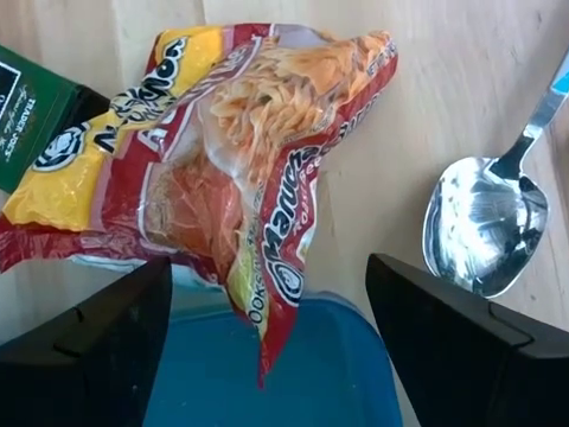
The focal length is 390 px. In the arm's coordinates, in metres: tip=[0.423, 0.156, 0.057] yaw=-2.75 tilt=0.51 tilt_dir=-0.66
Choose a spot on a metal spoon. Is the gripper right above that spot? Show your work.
Metal spoon: pixel (486, 215)
Where the gripper would land: (278, 276)
Offset right in the image ≈ 0.069 m
Offset up in the image ≈ 0.020 m
Image right, in the arm's axes = (cos(yaw), sin(yaw)) = (cos(-2.75), sin(-2.75)) = (-0.924, -0.382)
Image up, in the arm's axes = (-sin(yaw), cos(yaw)) = (0.382, -0.924)
Move = offset right × image right + offset up × image up = 0.069 × (-0.924, -0.382) + 0.020 × (0.382, -0.924) = (-0.056, -0.045) m
New position = tip + move = (0.423, 0.156) + (-0.056, -0.045) = (0.367, 0.111) m
Distance to move = √((-0.056)² + (-0.045)²) = 0.072 m
Lined up (within 0.02 m)? 0.072 ≥ 0.02, so no
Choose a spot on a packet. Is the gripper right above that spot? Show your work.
Packet: pixel (178, 179)
Where the gripper would land: (278, 276)
Offset right in the image ≈ -0.024 m
Offset up in the image ≈ 0.026 m
Image right, in the arm's axes = (cos(yaw), sin(yaw)) = (cos(-2.75), sin(-2.75)) = (-0.924, -0.382)
Image up, in the arm's axes = (-sin(yaw), cos(yaw)) = (0.382, -0.924)
Move = offset right × image right + offset up × image up = -0.024 × (-0.924, -0.382) + 0.026 × (0.382, -0.924) = (0.032, -0.015) m
New position = tip + move = (0.423, 0.156) + (0.032, -0.015) = (0.455, 0.141) m
Distance to move = √(0.032² + (-0.015)²) = 0.035 m
Lined up (within 0.02 m)? 0.035 ≥ 0.02, so no
